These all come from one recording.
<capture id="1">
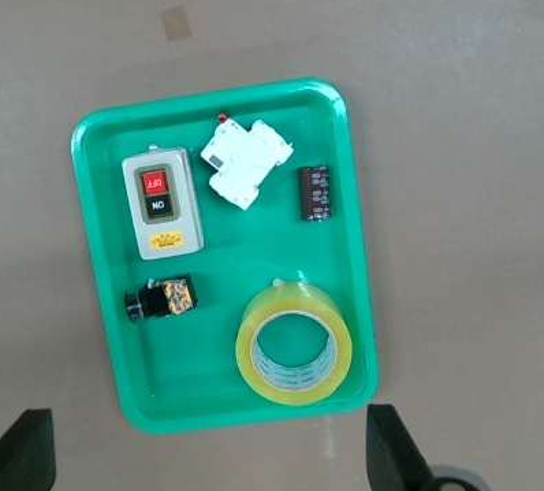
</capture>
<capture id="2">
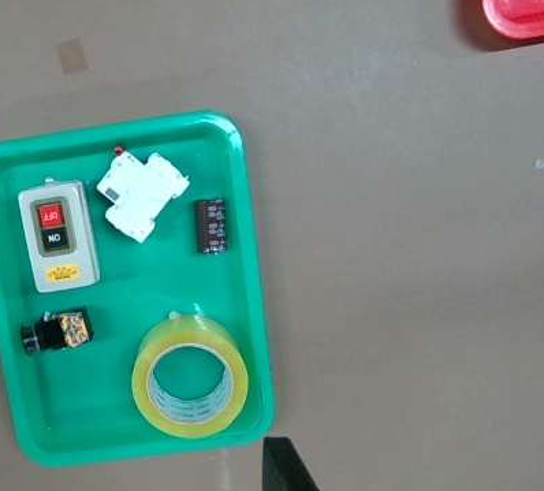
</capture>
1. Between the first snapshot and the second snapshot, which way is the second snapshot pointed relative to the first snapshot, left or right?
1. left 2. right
2
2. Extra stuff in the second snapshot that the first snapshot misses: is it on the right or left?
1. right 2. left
1
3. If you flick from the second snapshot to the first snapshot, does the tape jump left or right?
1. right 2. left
1
